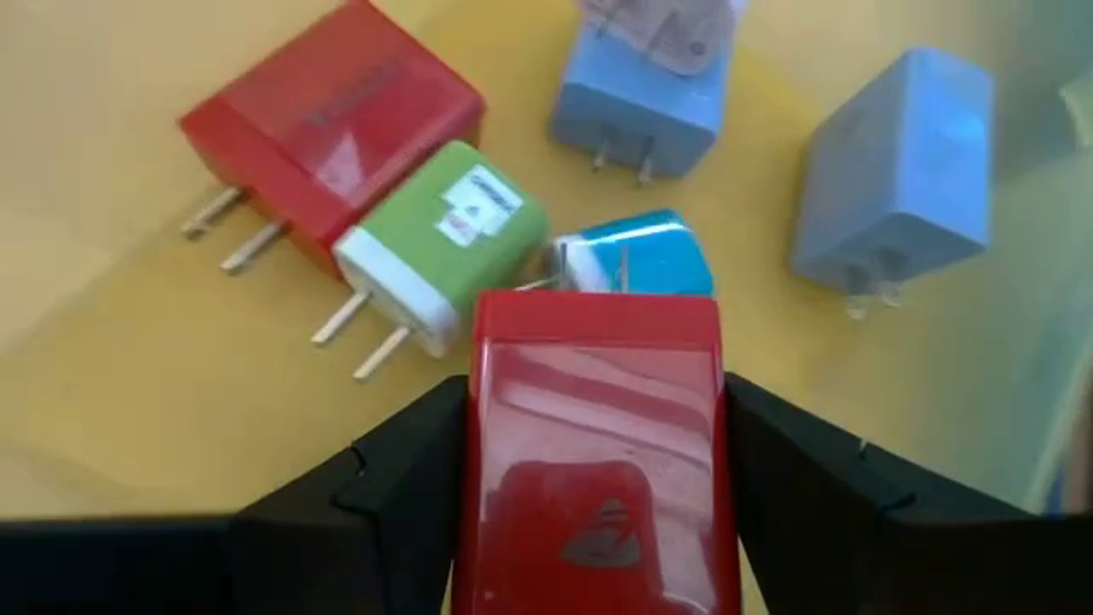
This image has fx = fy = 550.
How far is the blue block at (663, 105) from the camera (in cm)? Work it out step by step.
Actual span ≈ 4.2 cm
Edge pixels: (560, 90), (720, 114)
Span in the image = √((720 - 560)² + (114 - 90)²) = 162 px
Depth = focal length × actual span / span in the image = 550 × 4.2 / 162 = 14.3 cm
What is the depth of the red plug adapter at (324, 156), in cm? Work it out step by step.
Actual span ≈ 4.3 cm
Edge pixels: (244, 75), (372, 204)
Span in the image = √((372 - 244)² + (204 - 75)²) = 182 px
Depth = focal length × actual span / span in the image = 550 × 4.3 / 182 = 13.0 cm
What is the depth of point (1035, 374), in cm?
18.5
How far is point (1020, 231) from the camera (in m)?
0.201
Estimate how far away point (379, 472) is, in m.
0.067
